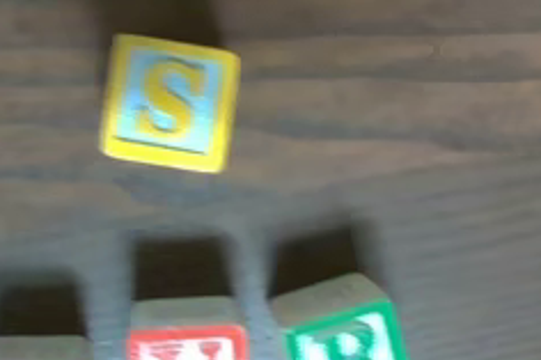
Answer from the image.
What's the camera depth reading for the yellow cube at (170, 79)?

About 18 cm

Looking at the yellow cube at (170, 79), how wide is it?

About 3 cm

